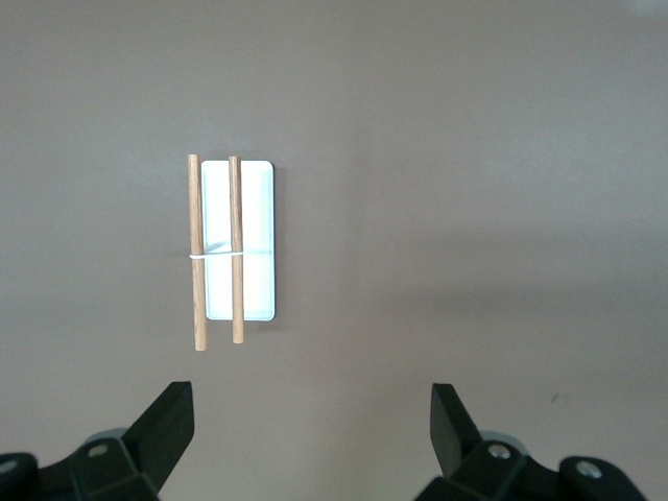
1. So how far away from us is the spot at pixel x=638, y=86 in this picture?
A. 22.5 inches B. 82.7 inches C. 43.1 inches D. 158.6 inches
A. 22.5 inches
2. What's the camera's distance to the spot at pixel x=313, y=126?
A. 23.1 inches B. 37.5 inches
A. 23.1 inches
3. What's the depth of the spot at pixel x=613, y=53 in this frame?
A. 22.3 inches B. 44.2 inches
A. 22.3 inches
